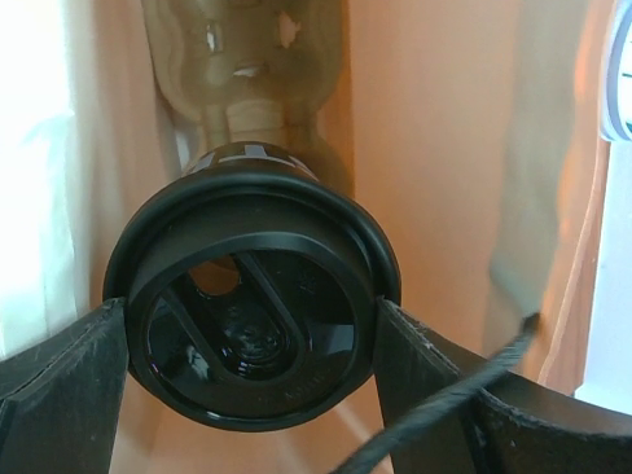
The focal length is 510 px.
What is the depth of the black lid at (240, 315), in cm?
14.4
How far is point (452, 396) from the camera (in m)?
0.078
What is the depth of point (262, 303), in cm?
14.0
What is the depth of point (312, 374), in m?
0.144
